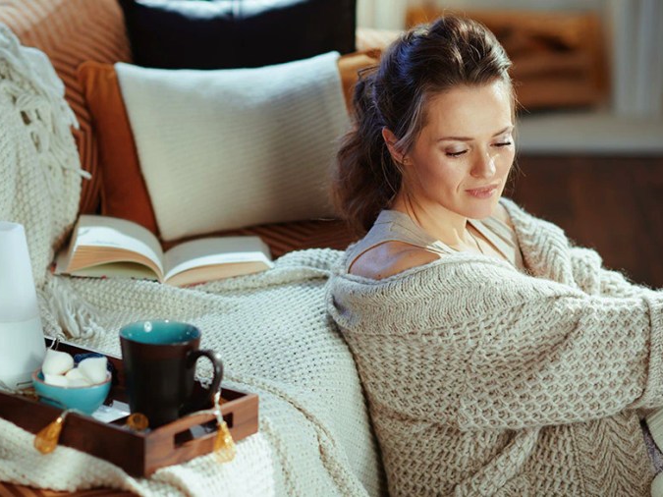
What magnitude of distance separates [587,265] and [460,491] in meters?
0.49

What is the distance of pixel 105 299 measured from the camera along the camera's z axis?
6.55 ft

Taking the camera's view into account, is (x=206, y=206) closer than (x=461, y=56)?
No

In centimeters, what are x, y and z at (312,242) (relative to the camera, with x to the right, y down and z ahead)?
(-4, -1, 235)

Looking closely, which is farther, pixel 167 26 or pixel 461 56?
pixel 167 26

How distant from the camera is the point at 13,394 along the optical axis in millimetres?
1463

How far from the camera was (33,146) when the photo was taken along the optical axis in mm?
2076

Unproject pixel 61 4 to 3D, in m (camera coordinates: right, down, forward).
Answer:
(-0.63, -0.57, 2.56)

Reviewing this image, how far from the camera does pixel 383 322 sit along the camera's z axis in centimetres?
170

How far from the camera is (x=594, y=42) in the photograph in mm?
5001

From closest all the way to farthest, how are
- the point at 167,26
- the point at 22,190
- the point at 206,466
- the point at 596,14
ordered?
the point at 206,466, the point at 22,190, the point at 167,26, the point at 596,14

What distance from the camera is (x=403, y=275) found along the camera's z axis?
1678 mm

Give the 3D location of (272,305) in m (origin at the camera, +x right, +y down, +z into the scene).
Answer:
(-0.10, 0.10, 1.96)

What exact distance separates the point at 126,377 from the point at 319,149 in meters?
1.10

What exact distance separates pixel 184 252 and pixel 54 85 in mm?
423

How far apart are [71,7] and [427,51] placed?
1.17m

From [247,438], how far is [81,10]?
4.79ft

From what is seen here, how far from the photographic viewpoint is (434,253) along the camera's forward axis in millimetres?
1717

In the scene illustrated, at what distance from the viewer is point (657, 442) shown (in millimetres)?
1713

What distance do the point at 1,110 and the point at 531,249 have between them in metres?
1.01

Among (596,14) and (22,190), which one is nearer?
(22,190)

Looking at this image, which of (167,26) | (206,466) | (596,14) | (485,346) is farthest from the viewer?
(596,14)

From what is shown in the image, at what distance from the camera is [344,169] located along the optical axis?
6.44 ft
